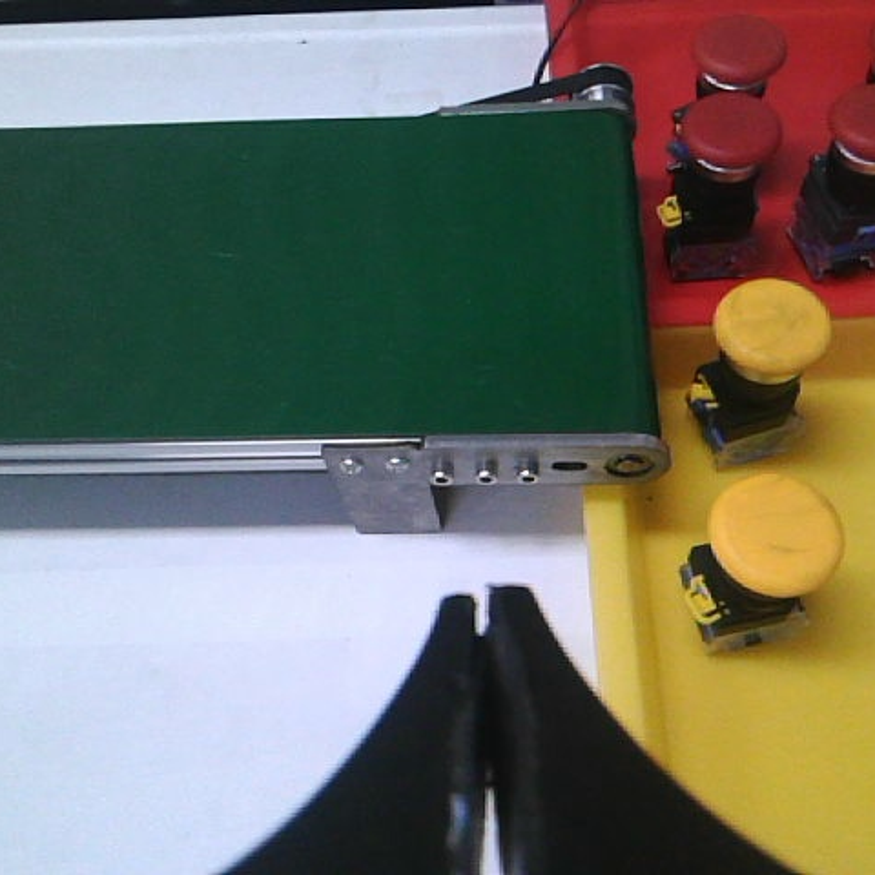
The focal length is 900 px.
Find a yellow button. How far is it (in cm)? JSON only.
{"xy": [773, 529], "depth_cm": 26.4}
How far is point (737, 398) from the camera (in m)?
0.327
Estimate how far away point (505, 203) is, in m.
0.343
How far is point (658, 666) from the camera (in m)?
0.321
